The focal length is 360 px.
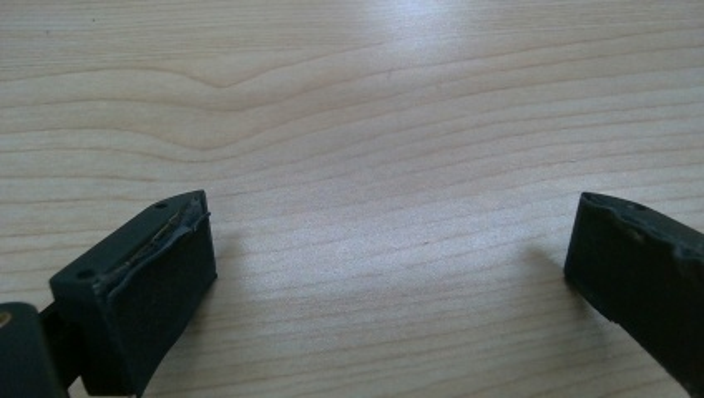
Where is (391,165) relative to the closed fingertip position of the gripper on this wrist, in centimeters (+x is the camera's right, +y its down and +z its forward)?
(0.3, -1.8, 0.2)

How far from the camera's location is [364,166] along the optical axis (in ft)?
0.378

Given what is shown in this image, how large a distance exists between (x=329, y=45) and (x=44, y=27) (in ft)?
0.370

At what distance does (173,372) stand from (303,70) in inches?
3.99

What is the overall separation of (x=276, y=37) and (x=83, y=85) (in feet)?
0.234

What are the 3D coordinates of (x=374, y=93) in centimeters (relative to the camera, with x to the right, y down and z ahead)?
(0.8, -3.7, 12.5)

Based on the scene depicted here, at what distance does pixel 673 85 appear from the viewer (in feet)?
0.413

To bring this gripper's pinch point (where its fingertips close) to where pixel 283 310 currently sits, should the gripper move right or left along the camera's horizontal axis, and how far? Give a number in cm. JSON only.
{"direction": "left", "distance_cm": 2.9}

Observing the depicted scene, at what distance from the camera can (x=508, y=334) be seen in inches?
3.78

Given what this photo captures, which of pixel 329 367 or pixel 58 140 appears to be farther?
pixel 58 140

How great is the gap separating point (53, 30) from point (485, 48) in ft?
0.545

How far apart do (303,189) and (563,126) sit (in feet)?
0.290

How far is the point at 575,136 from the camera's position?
117mm

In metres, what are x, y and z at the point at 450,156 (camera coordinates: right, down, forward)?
(0.031, -0.014, 0.115)

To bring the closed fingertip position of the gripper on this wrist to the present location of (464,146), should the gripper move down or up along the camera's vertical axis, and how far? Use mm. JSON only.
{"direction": "up", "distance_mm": 24}

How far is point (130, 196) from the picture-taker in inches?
4.42

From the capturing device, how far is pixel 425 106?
12.3cm

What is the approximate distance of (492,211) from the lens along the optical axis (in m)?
0.109

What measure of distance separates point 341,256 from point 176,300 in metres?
0.046

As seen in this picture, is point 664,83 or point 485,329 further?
point 664,83

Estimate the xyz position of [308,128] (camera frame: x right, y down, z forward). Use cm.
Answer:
(-1.5, -2.4, 12.0)

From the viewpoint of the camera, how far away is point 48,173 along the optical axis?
116mm

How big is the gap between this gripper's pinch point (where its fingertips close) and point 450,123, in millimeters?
41

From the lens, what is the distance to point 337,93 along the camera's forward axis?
12.5cm
